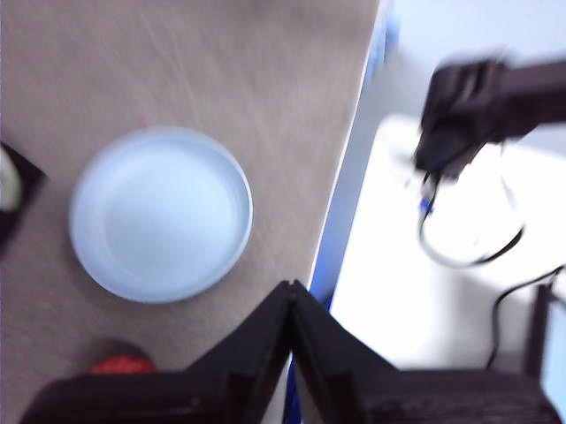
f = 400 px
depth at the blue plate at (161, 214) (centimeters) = 46.7
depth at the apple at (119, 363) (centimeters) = 39.0
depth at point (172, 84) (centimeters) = 52.5
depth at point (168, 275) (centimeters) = 44.6
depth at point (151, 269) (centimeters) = 44.7
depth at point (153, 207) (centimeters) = 46.9
